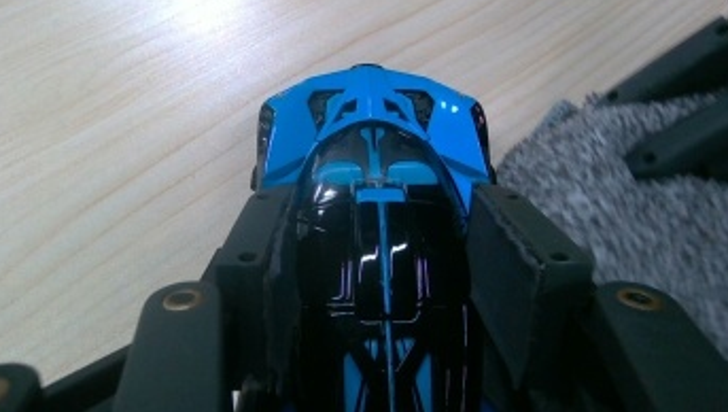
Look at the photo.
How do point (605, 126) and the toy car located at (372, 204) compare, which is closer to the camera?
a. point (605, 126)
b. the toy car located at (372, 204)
b
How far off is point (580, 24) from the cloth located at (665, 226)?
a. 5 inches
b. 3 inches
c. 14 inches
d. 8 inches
a
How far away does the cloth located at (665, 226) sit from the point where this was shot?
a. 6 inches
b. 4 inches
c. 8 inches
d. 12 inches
b
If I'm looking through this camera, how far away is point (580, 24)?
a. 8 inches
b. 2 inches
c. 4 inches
a
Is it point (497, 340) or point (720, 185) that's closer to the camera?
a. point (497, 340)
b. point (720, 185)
a
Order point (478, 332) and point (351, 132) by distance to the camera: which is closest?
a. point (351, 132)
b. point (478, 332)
b
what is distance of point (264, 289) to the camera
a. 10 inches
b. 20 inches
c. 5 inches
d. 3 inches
d
